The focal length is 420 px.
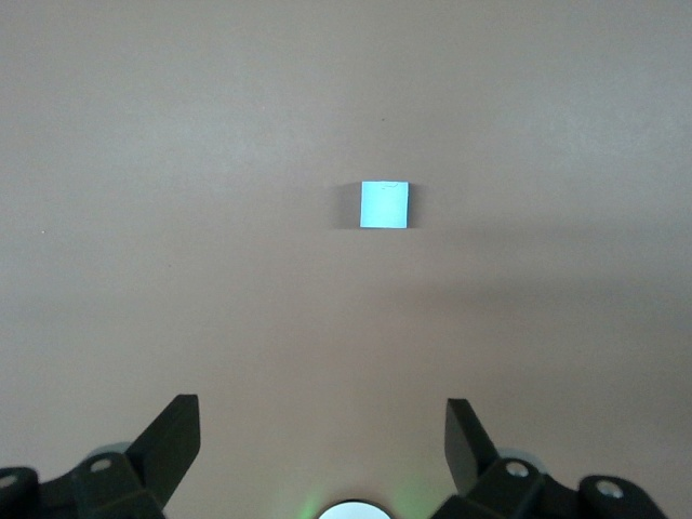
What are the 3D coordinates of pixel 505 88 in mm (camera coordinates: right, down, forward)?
(212, -240, 567)

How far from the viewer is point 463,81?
1.861ft

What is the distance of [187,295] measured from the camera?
25.06 inches

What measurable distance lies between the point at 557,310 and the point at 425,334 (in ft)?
0.65

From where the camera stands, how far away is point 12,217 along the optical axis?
62.4 centimetres

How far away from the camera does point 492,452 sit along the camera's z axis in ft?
0.38

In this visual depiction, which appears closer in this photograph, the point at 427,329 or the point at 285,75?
the point at 285,75

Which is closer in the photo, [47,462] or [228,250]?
[228,250]

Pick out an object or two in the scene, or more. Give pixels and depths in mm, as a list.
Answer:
- blue block (386,203): 541 mm

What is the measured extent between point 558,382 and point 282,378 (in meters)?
0.42

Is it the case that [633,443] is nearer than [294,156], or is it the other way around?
[294,156]

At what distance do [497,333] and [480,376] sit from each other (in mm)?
73

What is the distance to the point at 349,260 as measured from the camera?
61.7 centimetres

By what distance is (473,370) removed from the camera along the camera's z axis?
0.64 m

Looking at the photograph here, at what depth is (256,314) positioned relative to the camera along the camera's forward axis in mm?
637

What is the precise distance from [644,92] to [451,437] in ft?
2.05

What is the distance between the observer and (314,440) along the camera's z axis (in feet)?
2.20

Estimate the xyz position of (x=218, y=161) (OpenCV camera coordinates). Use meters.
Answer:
(-0.187, -0.147, 0.599)
